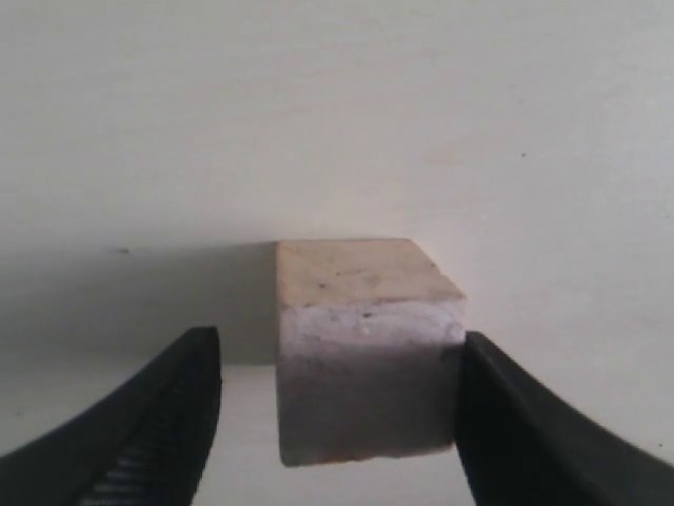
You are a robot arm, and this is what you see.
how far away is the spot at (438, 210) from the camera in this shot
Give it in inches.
around 5.8 inches
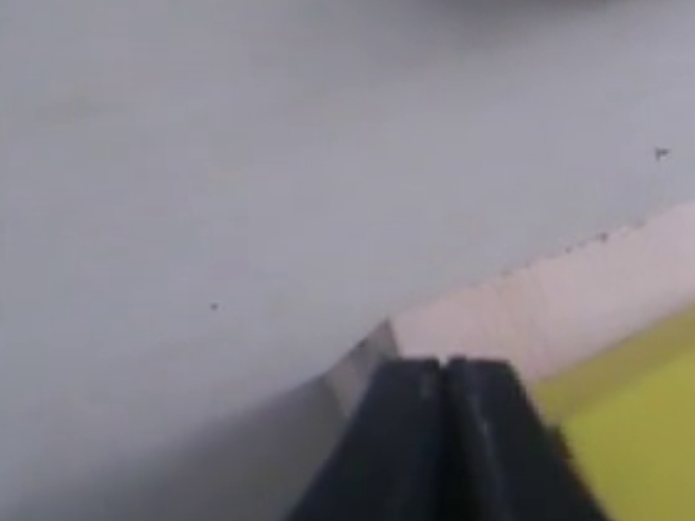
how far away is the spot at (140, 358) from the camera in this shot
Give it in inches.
around 9.8 inches
